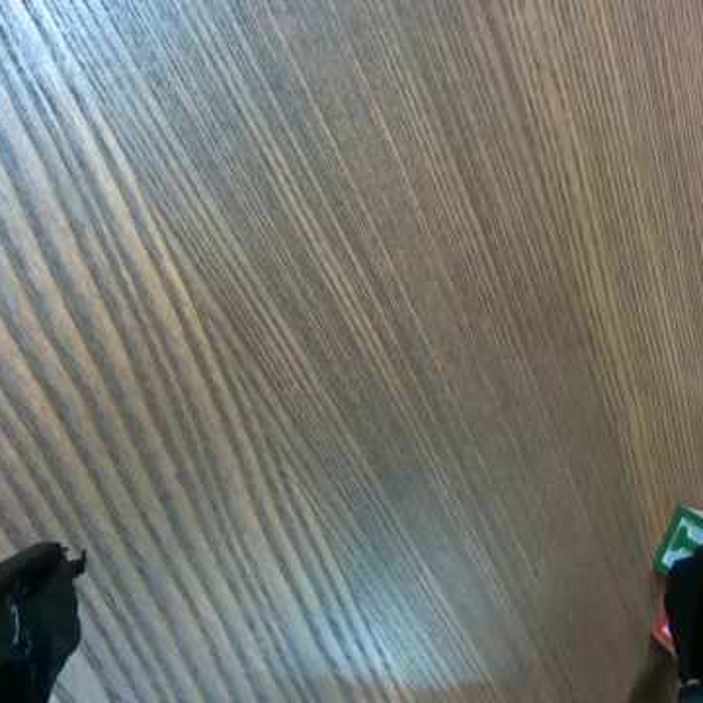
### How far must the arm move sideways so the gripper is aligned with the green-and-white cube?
Right by 13.3 centimeters

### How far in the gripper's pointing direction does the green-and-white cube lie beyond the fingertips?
13.6 centimeters

